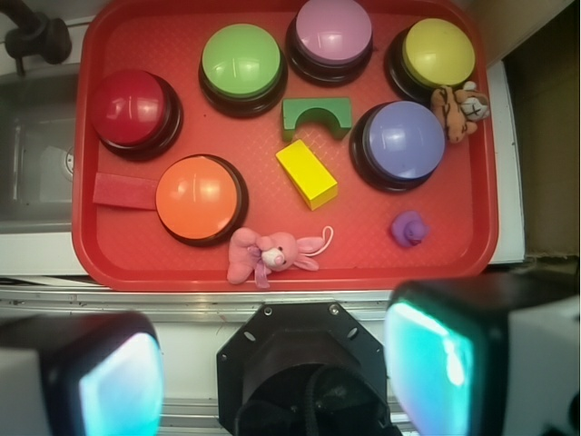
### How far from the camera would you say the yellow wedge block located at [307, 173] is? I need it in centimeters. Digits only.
27.6

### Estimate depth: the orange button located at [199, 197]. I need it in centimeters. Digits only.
25.7

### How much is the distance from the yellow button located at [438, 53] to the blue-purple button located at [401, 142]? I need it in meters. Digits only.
0.098

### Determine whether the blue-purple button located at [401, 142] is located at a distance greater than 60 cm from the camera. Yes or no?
No

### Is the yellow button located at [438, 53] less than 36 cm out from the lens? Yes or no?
Yes

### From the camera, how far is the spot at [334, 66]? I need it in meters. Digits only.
0.271

